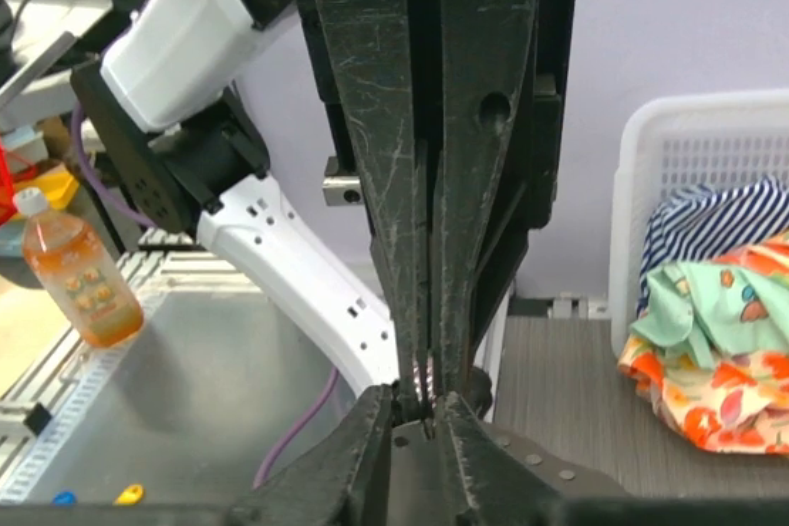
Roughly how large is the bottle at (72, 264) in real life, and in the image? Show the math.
Actual span ≈ 20.0 cm
Opposite edges: (23, 190), (122, 339)
Span in pixels = √((122 - 23)² + (339 - 190)²) = 179 px
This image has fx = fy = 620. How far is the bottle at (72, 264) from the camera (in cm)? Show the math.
Depth = focal length × actual span / span in pixels = 620 × 20.0 / 179 = 69.3 cm
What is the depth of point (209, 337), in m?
0.765
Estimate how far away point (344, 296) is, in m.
0.456
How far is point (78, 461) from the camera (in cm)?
65.1
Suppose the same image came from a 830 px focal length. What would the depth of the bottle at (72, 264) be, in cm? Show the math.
Depth = focal length × actual span / span in pixels = 830 × 20.0 / 179 = 92.7 cm
